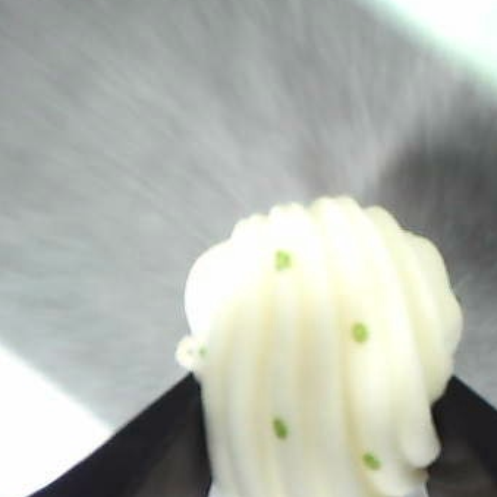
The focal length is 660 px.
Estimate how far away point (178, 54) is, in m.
0.19
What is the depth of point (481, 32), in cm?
12.2
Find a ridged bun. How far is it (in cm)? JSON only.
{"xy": [317, 364], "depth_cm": 9.8}
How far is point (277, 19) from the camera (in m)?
0.18
